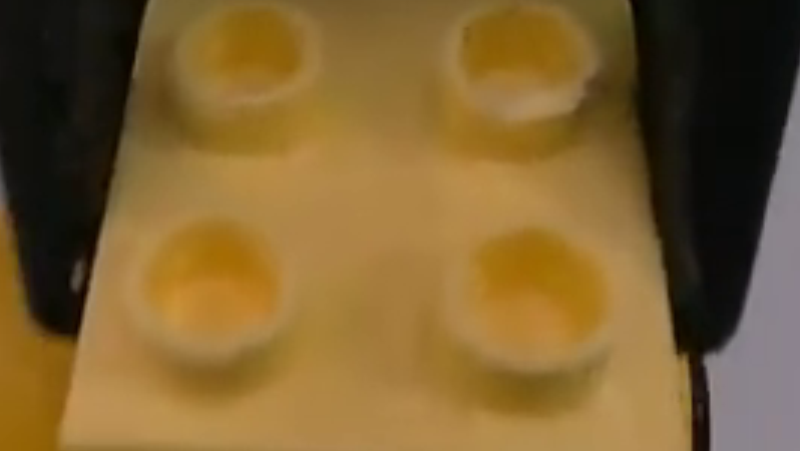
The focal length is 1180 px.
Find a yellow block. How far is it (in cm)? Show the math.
Location: (377, 350)
Opposite edges: (101, 243), (665, 292)
Span in the image = sqrt((665 - 101)^2 + (292 - 243)^2) = 566 px
Actual span: about 3.3 cm
Distance = focal length * actual span / span in the image = 1180 * 3.3 / 566 = 6.9 cm
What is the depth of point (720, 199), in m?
0.067
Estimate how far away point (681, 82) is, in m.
0.065
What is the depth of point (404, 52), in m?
0.076
